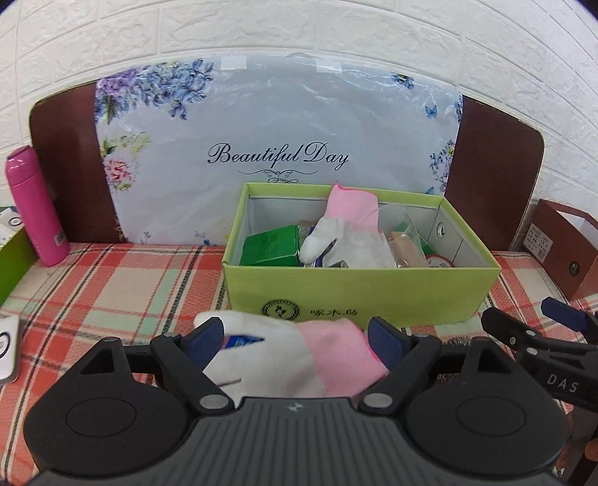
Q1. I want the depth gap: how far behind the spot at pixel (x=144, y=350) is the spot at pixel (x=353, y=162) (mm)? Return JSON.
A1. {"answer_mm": 248}

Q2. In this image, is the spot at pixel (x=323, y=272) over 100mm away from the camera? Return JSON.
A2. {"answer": true}

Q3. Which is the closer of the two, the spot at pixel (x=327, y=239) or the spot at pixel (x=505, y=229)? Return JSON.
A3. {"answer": "spot at pixel (x=327, y=239)"}

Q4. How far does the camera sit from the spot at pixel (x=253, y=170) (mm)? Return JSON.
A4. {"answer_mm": 335}

